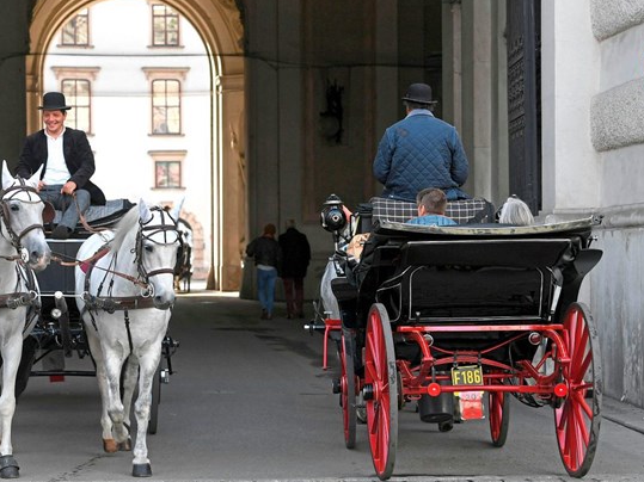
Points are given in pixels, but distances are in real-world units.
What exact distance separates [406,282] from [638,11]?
4369mm

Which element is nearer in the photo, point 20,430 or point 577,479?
point 577,479

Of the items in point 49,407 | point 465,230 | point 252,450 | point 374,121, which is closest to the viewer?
point 465,230

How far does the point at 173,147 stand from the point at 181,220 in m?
55.6

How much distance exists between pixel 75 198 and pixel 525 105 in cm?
473

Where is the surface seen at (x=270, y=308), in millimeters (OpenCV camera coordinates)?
(-887, 1166, 24969)

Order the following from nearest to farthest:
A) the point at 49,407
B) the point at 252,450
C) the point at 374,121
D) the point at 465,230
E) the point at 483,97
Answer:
1. the point at 465,230
2. the point at 252,450
3. the point at 49,407
4. the point at 483,97
5. the point at 374,121

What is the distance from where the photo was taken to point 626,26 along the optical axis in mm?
11599

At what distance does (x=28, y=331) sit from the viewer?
29.0 ft

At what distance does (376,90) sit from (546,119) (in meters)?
17.0

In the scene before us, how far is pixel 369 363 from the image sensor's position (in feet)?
27.1

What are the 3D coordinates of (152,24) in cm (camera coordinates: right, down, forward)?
(-753, -963, 6415)

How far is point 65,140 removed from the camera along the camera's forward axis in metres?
10.3

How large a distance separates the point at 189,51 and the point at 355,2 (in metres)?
34.9

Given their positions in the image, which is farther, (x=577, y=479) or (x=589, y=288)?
(x=589, y=288)

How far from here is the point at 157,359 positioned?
28.2 feet

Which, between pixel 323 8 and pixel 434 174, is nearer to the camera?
pixel 434 174

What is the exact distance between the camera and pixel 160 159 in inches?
2525

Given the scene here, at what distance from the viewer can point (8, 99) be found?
28.1 meters

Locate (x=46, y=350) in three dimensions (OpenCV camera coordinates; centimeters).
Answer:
(-199, 79, 1041)

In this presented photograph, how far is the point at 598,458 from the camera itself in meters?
8.68

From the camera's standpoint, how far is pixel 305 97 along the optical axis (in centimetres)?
3020

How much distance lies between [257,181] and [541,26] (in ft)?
59.8
